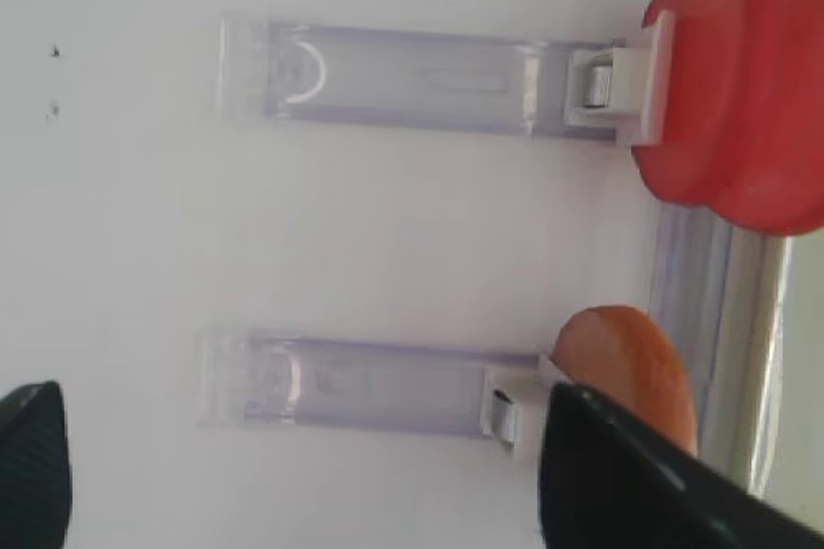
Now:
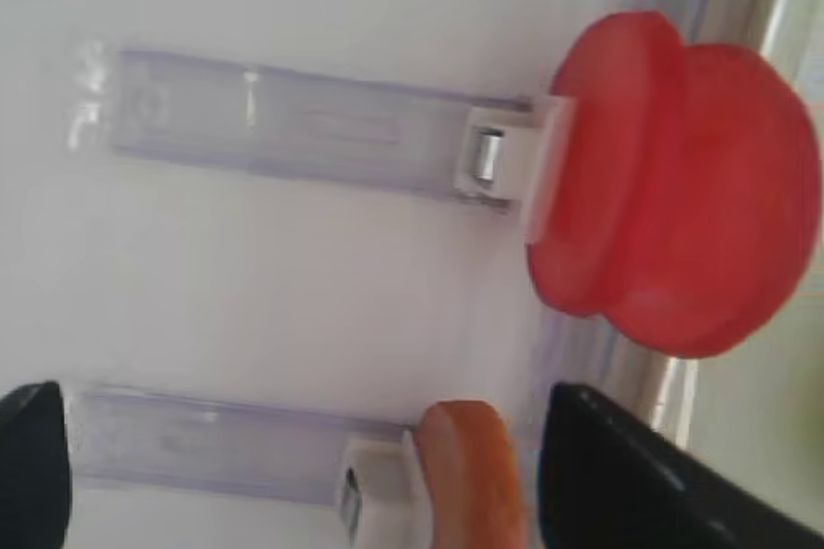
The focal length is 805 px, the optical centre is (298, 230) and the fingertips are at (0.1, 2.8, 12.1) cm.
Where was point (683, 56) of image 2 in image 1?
out of view
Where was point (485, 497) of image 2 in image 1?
[644, 362]
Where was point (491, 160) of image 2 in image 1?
[600, 88]
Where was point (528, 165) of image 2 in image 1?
[640, 79]
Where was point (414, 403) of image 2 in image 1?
[546, 327]
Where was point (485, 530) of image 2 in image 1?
[650, 385]
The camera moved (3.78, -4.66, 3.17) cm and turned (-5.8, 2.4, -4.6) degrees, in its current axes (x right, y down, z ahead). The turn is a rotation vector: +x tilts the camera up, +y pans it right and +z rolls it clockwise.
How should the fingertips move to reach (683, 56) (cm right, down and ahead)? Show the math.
Match in image 1: out of view, so can't triangulate
Estimated depth ≈ 18.2 cm
Right of the camera = (x − centre x) × depth ÷ focal length = (683 − 298) × 18.2 ÷ 805 = 8.7 cm
Down from the camera = (y − centre y) × depth ÷ focal length = (56 − 230) × 18.2 ÷ 805 = -3.9 cm
Offset = (right, down, depth) − fingertips = (8.7, -3.9, 18.2) − (0.1, 2.8, 12.1) = (8.6, -6.7, 6.1) cm
If I closed now, would that point be between the fingertips? no
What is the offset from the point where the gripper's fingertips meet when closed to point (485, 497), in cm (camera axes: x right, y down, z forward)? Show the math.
Match in image 1: (644, 362)
Lens distortion: small
With the camera's turn undone = (644, 362) rotated by (5.8, -2.4, 4.6) degrees = (593, 303)
Shift in y = 303 − 497 = -194 px
Pixels from centre = 303 − 230 = 73 px
Depth = (focal length × move down − pixels from centre × move ahead) ÷ shift = (805 × (-4.66) − 73 × 3.17) ÷ (-194) = (-3751.3 − 231.41) ÷ (-194) = -3982.71 ÷ (-194) = 20.5 cm
Right of the camera = (x − centre x) × depth ÷ focal length = (485 − 298) × 20.5 ÷ 805 = 4.8 cm
Down from the camera = (y − centre y) × depth ÷ focal length = (497 − 230) × 20.5 ÷ 805 = 6.8 cm
Offset = (right, down, depth) − fingertips = (4.8, 6.8, 20.5) − (0.1, 2.8, 12.1) = (4.7, 4.0, 8.4) cm
If I closed now, would that point be between the fingertips? no
